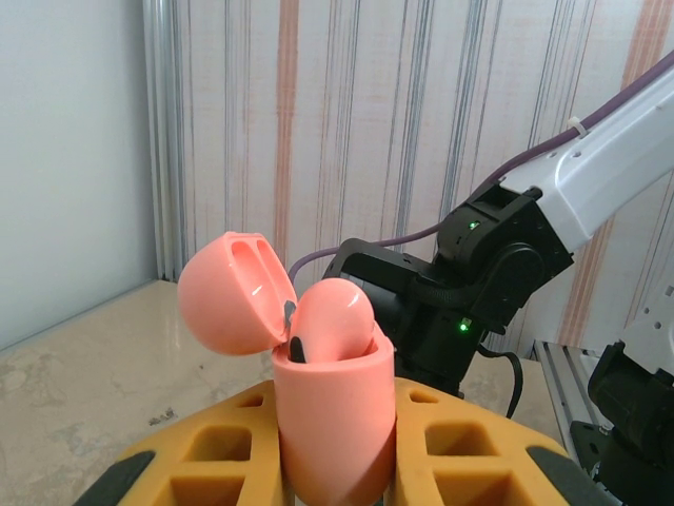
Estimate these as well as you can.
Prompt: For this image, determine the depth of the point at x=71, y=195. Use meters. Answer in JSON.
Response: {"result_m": 0.705}

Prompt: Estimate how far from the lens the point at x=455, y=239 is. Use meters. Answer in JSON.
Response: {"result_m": 0.295}

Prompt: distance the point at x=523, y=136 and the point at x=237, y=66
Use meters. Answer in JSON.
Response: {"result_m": 0.499}

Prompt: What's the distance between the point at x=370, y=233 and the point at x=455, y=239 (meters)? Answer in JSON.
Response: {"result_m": 0.440}

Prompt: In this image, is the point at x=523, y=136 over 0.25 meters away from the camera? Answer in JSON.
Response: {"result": true}

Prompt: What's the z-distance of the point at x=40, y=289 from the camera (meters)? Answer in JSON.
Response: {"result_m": 0.682}

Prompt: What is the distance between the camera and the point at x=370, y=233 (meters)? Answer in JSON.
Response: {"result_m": 0.734}

